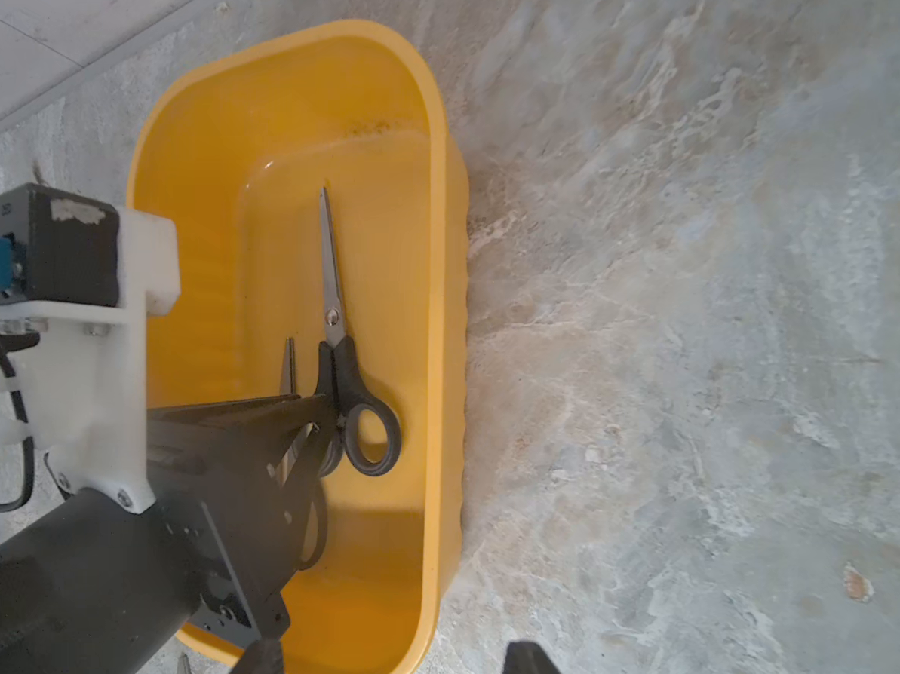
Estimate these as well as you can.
[request] If this photo were rotated 180 degrees, which side would the shallow mustard-yellow plastic storage box at (314,110) be on, right or left?
A. left B. right
[reply] B
[request] Would rotating the camera to the left push the shallow mustard-yellow plastic storage box at (314,110) further from the centre of view?
A. no B. yes
[reply] A
